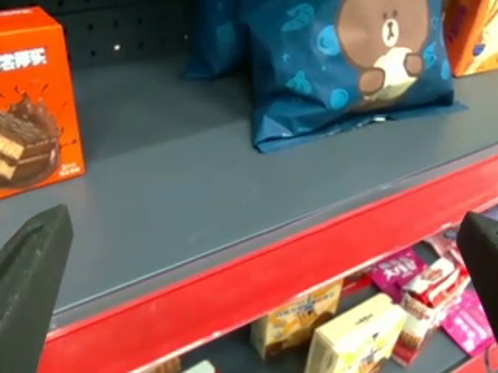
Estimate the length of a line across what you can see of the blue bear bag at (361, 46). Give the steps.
Real span ~ 15.4 cm
Edges: (251, 57), (442, 39)
Apparent span = sqrt((442 - 251)**2 + (57 - 39)**2) = 192 px
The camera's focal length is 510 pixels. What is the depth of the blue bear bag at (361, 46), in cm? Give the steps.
Depth = focal length * real span / apparent span = 510 * 15.4 / 192 = 40.9 cm
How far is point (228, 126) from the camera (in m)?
0.425
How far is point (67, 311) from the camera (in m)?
0.260
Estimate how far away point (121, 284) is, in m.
0.276
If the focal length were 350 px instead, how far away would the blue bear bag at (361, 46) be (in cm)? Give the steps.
Depth = focal length * real span / apparent span = 350 * 15.4 / 192 = 28.1 cm
